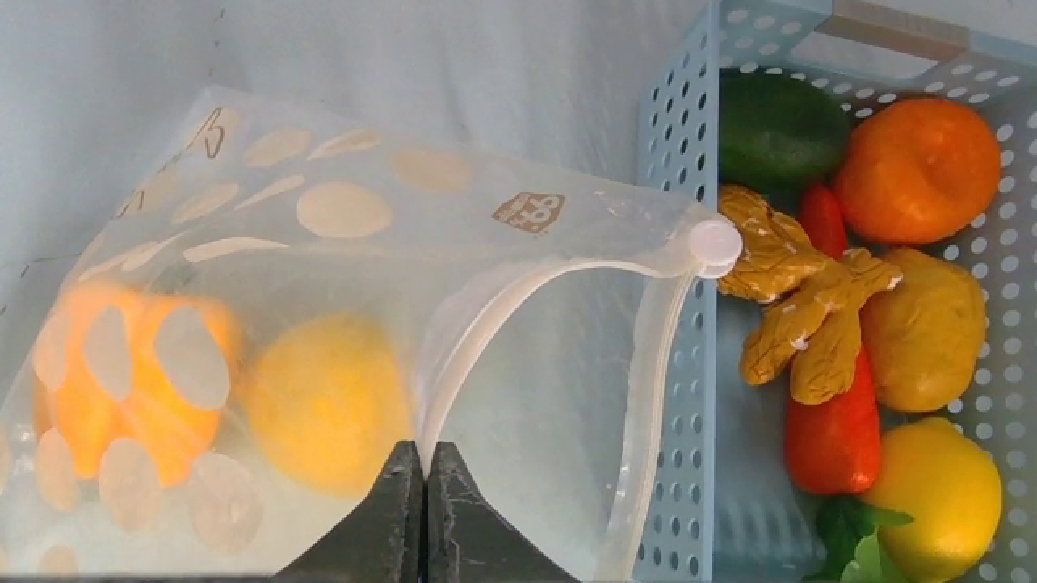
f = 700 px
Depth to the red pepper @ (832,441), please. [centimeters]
33.7 cm
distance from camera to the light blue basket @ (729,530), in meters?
0.360 m
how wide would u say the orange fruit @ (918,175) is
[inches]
3.3 in
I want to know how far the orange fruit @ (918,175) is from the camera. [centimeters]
35.6 cm
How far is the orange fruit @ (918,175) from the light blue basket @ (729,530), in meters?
0.208 m
